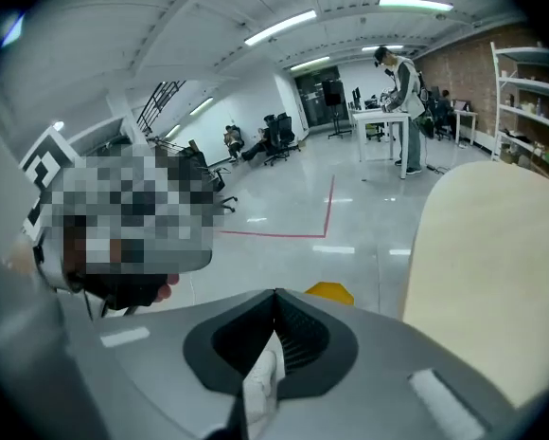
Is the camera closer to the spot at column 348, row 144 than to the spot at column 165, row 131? yes
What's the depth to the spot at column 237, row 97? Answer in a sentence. The spot at column 237, row 97 lies at roughly 3.70 m from the camera.
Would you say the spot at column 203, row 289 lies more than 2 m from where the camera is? no
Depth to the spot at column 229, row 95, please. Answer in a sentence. The range from the camera to the spot at column 229, row 95 is 3.69 m.
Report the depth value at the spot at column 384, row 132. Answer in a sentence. Judging by eye, the spot at column 384, row 132 is 2.53 m from the camera.
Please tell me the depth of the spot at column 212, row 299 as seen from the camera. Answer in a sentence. The estimated depth of the spot at column 212, row 299 from the camera is 1.03 m.
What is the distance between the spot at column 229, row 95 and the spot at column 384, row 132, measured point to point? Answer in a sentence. Going straight from the spot at column 229, row 95 to the spot at column 384, row 132 covers 4.68 m.
